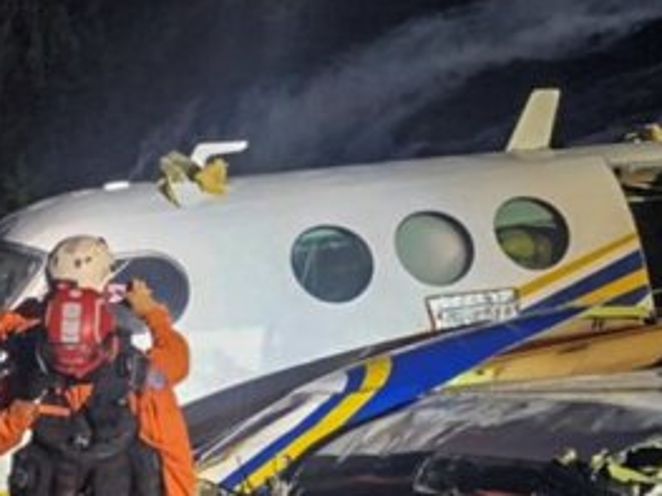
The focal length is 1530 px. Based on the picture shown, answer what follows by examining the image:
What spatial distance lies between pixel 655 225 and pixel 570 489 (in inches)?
191

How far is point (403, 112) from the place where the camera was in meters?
20.3

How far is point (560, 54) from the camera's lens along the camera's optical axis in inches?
809

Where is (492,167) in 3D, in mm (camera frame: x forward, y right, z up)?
(9574, 1014, 502)

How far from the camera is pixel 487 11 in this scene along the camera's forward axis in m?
21.6

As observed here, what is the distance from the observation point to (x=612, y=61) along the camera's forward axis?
66.4 feet

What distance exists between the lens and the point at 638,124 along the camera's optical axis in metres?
18.6

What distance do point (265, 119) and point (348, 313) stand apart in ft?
41.4

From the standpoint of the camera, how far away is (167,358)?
667 centimetres

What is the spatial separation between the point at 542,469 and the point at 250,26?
54.9 feet

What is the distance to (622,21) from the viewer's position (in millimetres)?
20855

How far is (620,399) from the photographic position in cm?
762

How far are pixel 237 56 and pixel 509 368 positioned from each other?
46.6 feet

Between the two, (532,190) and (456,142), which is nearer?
(532,190)

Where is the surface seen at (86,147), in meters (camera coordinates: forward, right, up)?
(20.59, -3.23, 1.32)

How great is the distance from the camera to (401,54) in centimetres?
2117

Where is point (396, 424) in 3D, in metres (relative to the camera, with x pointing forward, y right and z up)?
(7.78, 0.34, -0.90)

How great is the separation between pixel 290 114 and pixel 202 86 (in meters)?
1.47

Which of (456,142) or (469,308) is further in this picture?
(456,142)

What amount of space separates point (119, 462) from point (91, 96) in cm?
1520
